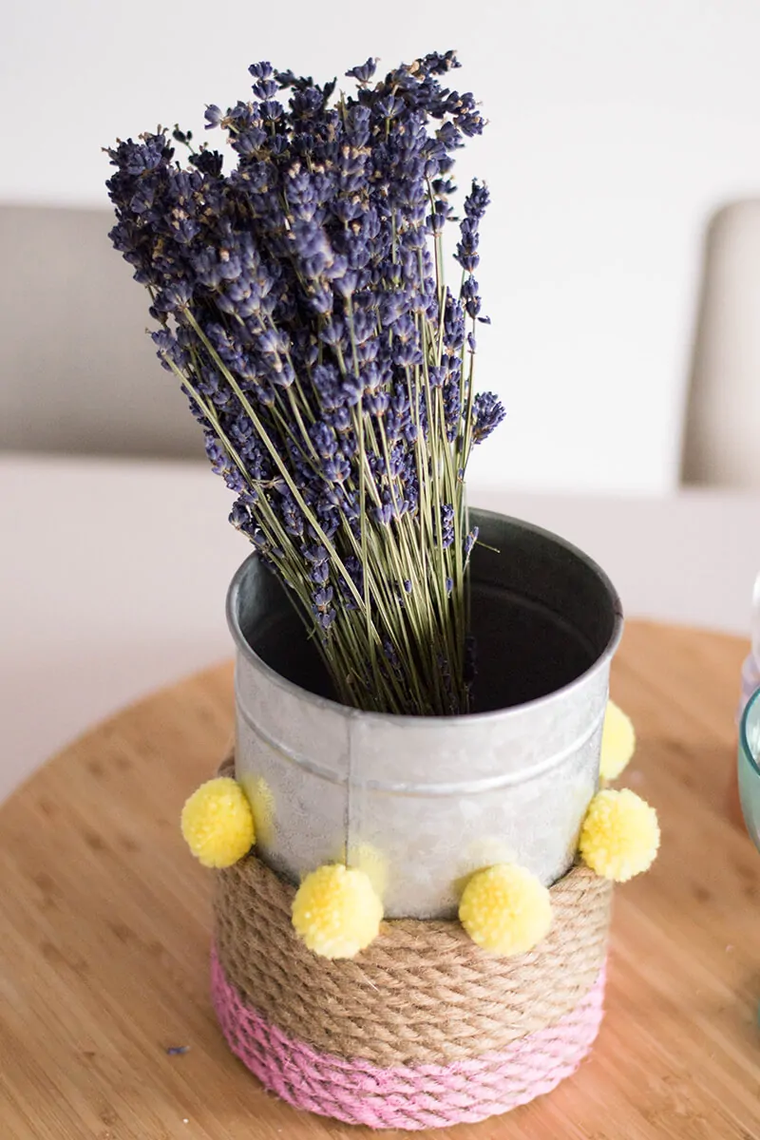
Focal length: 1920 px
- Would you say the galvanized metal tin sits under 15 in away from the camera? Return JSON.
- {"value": false}
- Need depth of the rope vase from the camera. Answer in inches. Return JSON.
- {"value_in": 22.6}
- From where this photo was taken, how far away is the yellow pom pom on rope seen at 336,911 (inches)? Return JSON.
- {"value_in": 21.5}
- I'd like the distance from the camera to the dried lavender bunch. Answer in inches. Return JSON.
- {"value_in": 21.0}
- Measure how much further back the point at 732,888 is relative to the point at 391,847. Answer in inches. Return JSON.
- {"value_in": 5.4}
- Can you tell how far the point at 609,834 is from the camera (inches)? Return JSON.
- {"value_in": 22.9}
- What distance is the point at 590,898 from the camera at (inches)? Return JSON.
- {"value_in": 23.1}
